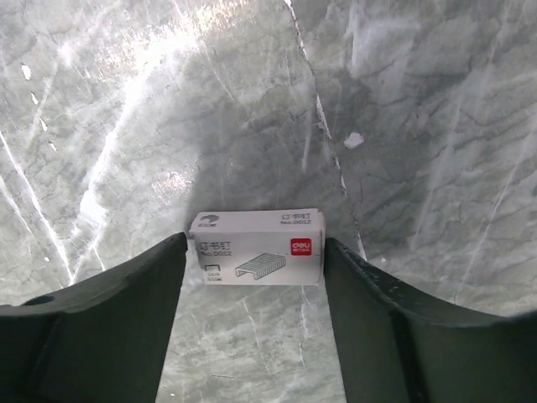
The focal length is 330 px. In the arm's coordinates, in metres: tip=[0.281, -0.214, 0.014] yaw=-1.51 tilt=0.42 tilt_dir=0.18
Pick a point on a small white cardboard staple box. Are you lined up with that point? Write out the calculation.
Small white cardboard staple box: at (256, 222)
Where the gripper would land: (254, 242)
Gap right in the image: about 0.002 m
Gap up in the image: about 0.015 m
Image right, in the arm's axes = (cos(yaw), sin(yaw)) = (cos(-1.51), sin(-1.51)) = (0.061, -0.998)
Image up, in the arm's axes = (-sin(yaw), cos(yaw)) = (0.998, 0.061)
Move = gap right * image right + gap up * image up = 0.002 * (0.061, -0.998) + 0.015 * (0.998, 0.061) = (0.015, -0.001) m
Target = tip + move = (0.281, -0.214) + (0.015, -0.001) = (0.296, -0.215) m
Distance to move = sqrt(0.015^2 + (-0.001)^2) = 0.015 m
Lined up (within 0.02 m)? 0.015 < 0.02, so yes
